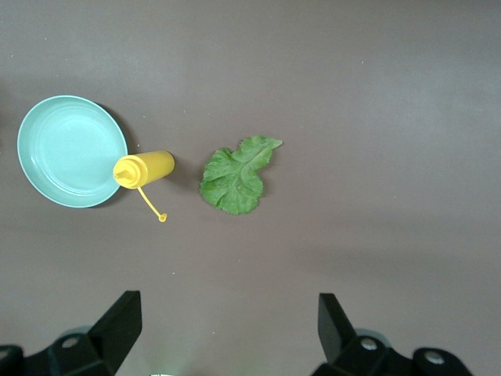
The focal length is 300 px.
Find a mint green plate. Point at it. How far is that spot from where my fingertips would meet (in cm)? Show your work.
Where the fingertips would meet: at (232, 299), depth: about 16.4 cm
Mint green plate: at (72, 144), depth: about 54.9 cm
Ahead = object depth - fingertip depth = 54.9 - 16.4 = 38.5 cm
Right of the fingertips: about -31.8 cm
Down from the fingertips: about -14.2 cm
Distance = sqrt(ahead^2 + right^2 + down^2) = sqrt(38.5^2 + (-31.8)^2 + (-14.2)^2) = 51.9 cm
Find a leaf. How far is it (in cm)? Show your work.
Pixel: (232, 184)
Opposite edges: (222, 209), (250, 138)
Span in pixels = sqrt((250 - 222)^2 + (209 - 138)^2) = 76 px
Real span: about 14.0 cm
Distance = focal length * real span / span in pixels = 300 * 14.0 / 76 = 55.3 cm
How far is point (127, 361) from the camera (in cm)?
64.6
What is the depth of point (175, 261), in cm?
59.4
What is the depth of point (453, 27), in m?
0.492
